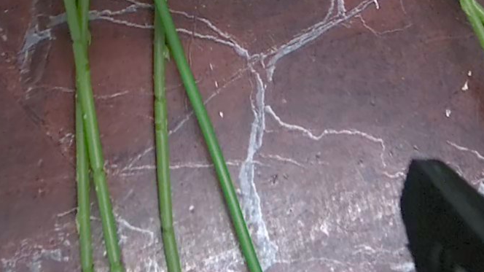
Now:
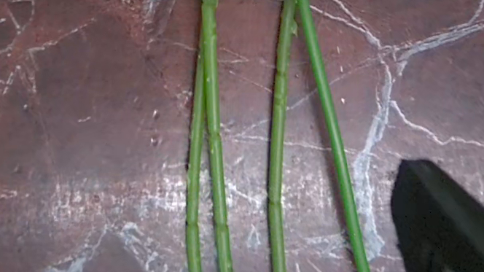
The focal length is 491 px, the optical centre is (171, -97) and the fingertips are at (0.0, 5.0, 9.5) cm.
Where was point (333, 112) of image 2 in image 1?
[211, 128]
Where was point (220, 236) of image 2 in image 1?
out of view
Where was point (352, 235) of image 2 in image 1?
[245, 246]
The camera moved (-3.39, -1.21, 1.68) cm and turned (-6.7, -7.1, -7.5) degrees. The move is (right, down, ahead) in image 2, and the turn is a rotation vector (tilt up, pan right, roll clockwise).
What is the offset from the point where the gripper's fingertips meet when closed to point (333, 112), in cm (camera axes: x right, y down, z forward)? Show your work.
Match in image 1: (211, 128)
Lens distortion: small
Corrected for the turn = (211, 128) rotated by (6.7, 7.1, 7.5) degrees = (244, 71)
Disparity in x = 244 − 333 = -89 px
Pixels from centre = 244 − 171 = 73 px
Depth = (focal length × move right − pixels from centre × move ahead) / disparity = (491 × (-3.39) − 73 × 1.68) / (-89) = (-1664.49 − 122.64) / (-89) = -1787.13 / (-89) = 20.1 cm
Right of the camera ≈ 6.6 cm
Down from the camera ≈ 8.0 cm
From the fingertips = (right, down, depth) − fingertips = (6.6, 8.0, 20.1) − (0.0, 5.0, 9.5) = (6.6, 3.0, 10.6) cm
Between the fingers? no
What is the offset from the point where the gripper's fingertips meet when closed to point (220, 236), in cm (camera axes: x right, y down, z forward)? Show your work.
Match in image 1: out of view, so can't triangulate
Depth ≈ 20.1 cm
Right of the camera ≈ 2.0 cm
Down from the camera ≈ 12.8 cm
From the fingertips = (right, down, depth) − fingertips = (2.0, 12.8, 20.1) − (0.0, 5.0, 9.5) = (2.0, 7.8, 10.6) cm
Between the fingers? no
